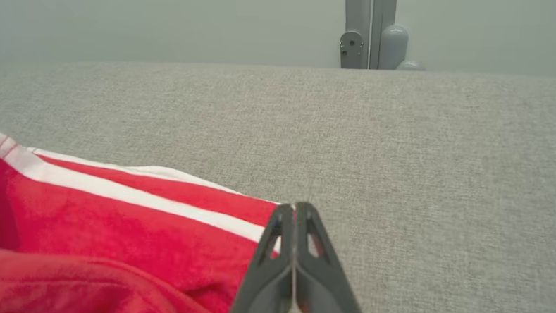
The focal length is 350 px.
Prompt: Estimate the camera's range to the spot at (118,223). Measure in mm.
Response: It's roughly 158 millimeters from the lens.

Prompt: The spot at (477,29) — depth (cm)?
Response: 51.0 centimeters.

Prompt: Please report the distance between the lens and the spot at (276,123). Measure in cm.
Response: 25.6 centimeters from the camera.

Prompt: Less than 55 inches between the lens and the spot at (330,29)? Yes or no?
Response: yes

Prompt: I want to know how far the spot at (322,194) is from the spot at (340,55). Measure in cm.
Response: 44.3 centimeters

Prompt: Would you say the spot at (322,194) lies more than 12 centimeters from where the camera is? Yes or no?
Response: yes

